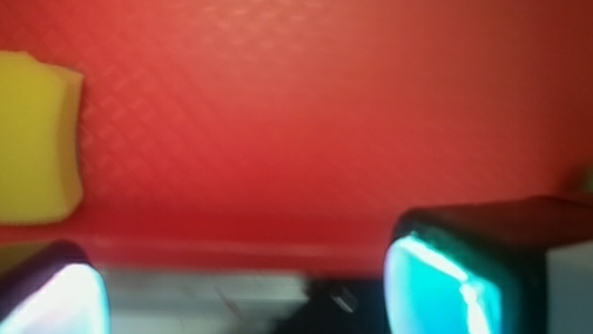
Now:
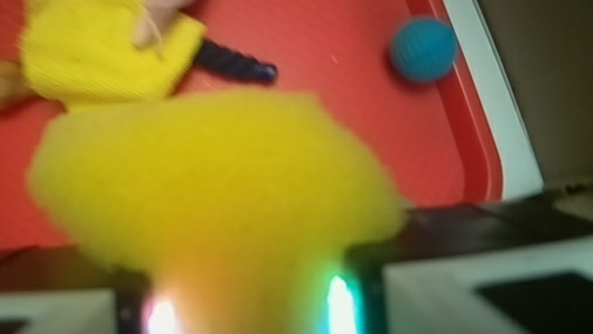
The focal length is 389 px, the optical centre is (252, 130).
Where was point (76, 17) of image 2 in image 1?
out of view
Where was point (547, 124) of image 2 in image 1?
out of view
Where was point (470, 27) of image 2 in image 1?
out of view
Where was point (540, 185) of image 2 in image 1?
out of view
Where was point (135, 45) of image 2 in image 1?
out of view
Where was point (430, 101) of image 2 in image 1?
out of view
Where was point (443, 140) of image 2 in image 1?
out of view
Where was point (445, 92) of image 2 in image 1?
out of view
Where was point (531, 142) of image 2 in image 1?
out of view
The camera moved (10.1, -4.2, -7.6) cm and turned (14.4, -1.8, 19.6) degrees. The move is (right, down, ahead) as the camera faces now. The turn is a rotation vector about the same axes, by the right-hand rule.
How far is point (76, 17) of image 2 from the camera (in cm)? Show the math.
In image 1: out of view, so can't triangulate
Depth by eye ≈ 23.3 cm
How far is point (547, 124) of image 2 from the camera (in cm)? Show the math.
In image 1: out of view, so can't triangulate
Depth by eye ≈ 25.5 cm
